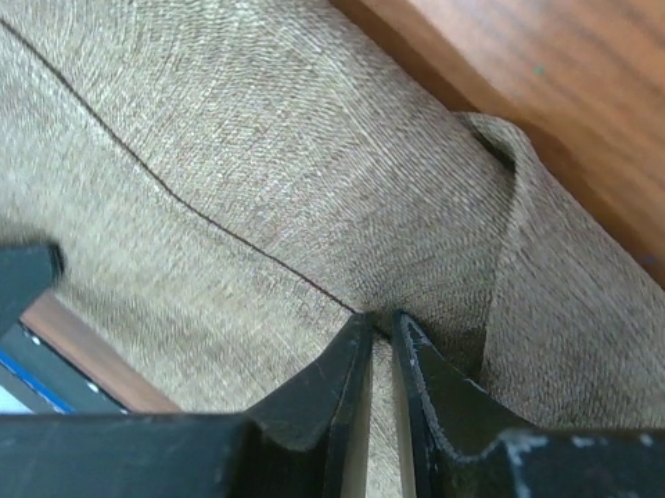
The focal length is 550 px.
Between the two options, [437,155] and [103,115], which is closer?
[437,155]

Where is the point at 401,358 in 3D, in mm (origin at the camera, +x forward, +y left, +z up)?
(116, -15, -24)

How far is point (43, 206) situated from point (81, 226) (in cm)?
1.7

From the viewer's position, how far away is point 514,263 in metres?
0.108

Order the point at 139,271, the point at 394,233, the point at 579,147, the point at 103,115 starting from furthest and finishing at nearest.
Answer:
the point at 139,271 → the point at 103,115 → the point at 394,233 → the point at 579,147

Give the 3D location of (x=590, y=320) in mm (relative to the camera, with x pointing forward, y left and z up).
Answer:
(108, -53, -15)

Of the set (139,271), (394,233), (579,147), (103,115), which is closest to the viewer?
(579,147)

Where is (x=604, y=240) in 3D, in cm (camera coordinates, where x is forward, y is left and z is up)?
(10.1, -5.3, 0.2)

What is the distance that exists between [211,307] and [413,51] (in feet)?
0.338

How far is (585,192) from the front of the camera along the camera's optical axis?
0.103 m

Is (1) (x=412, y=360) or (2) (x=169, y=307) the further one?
(2) (x=169, y=307)

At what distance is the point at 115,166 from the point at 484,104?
0.107m

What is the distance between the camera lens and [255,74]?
119 mm

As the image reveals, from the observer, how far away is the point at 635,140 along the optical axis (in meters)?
0.094

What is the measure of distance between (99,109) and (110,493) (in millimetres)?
138

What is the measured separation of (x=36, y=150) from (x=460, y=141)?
0.447ft

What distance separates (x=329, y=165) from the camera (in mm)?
120

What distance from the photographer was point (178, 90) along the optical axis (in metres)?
0.134

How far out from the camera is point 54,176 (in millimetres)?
180

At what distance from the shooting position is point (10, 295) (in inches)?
7.81

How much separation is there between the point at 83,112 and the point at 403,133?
9.6cm

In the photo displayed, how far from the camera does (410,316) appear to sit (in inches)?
5.17
